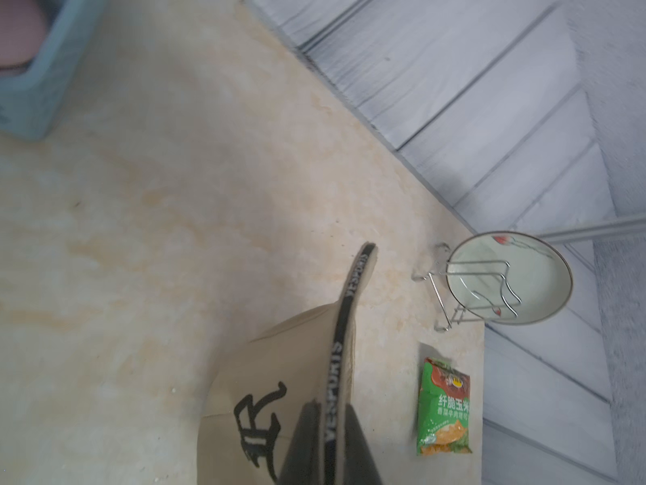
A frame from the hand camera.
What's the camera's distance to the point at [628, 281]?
The camera sees the point at [628, 281] at a depth of 21.9 inches.

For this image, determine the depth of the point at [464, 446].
Relative to the camera, the point at [464, 446] sits at a depth of 17.2 inches.

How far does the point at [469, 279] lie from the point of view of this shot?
From the viewpoint of this photo, the point at [469, 279] is 19.0 inches away.

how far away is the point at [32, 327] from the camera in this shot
The point at [32, 327] lies at roughly 7.0 inches from the camera.

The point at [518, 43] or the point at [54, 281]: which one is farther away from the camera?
In this photo, of the point at [518, 43] and the point at [54, 281], the more distant one is the point at [518, 43].

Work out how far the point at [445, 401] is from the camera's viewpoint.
The camera is separated from the point at [445, 401] by 16.9 inches.

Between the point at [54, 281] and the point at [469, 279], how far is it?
The point at [54, 281] lies at a distance from the point at [469, 279] of about 21.2 inches.

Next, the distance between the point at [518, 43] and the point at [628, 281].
A string stretched from the point at [518, 43] to the point at [628, 281] would measure 20.8 inches.

